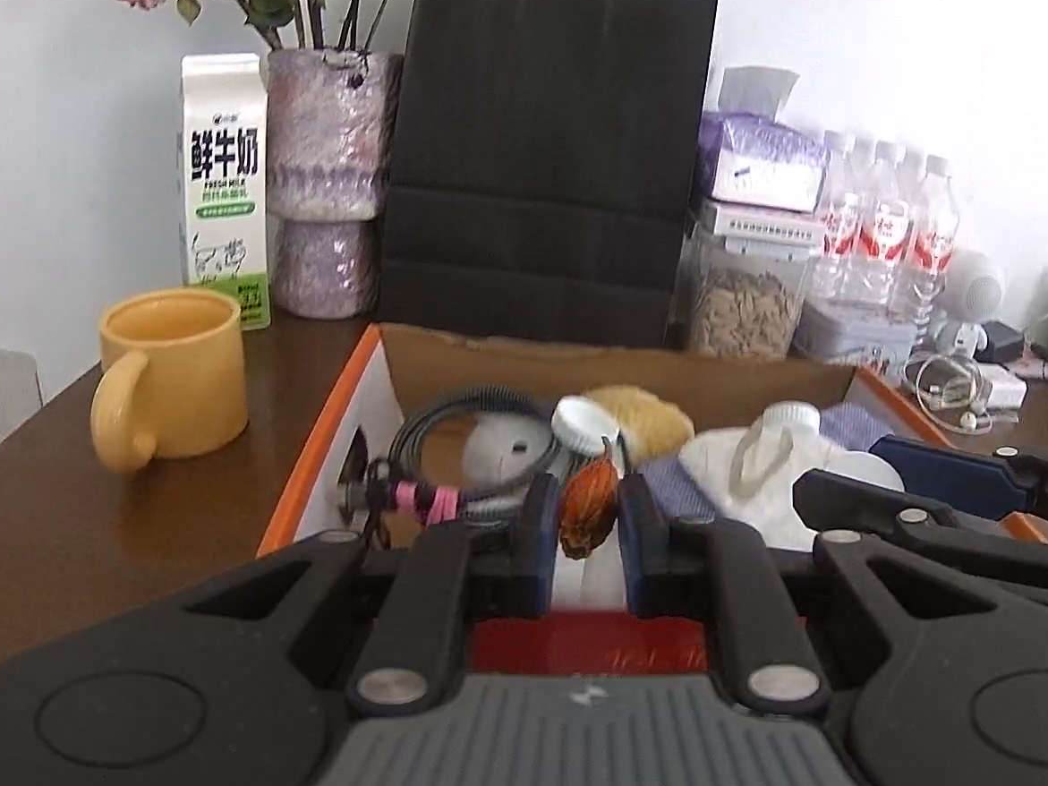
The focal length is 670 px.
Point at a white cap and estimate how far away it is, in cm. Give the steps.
Position in the image: (582, 425)
Opposite edges: (555, 409), (604, 439)
Size in pixels = √((604 - 555)² + (439 - 409)²) = 57 px
Physical size ≈ 2.5 cm
Distance from the camera = focal length × physical size / size in pixels = 670 × 2.5 / 57 = 29.4 cm
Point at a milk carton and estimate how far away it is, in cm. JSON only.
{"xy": [224, 94], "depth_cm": 45.6}
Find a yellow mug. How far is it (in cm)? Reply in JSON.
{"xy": [169, 397], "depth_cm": 32.7}
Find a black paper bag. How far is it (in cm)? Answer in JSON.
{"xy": [551, 94], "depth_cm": 52.8}
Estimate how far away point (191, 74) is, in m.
0.445
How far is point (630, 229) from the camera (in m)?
0.560
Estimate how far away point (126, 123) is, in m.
0.600
